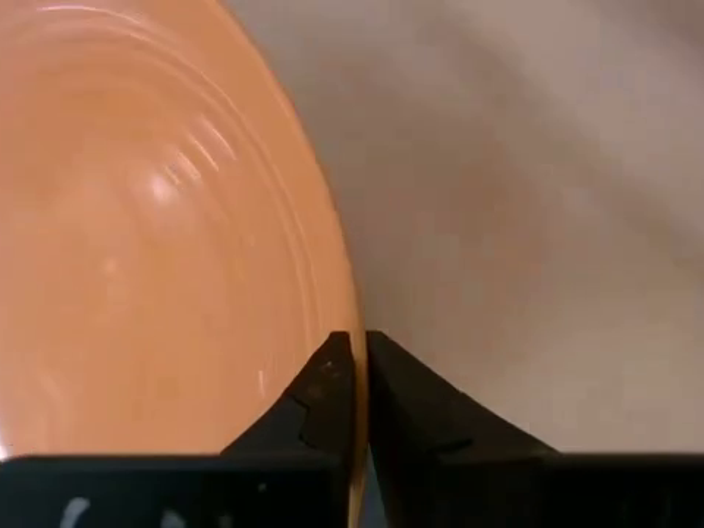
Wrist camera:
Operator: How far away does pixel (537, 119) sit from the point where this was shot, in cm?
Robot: 20.7
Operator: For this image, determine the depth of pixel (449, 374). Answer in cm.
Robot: 24.0
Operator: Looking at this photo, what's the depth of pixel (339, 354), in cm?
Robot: 8.6
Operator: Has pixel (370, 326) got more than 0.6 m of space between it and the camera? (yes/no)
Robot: No.
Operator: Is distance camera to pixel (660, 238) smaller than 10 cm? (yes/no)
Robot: No.
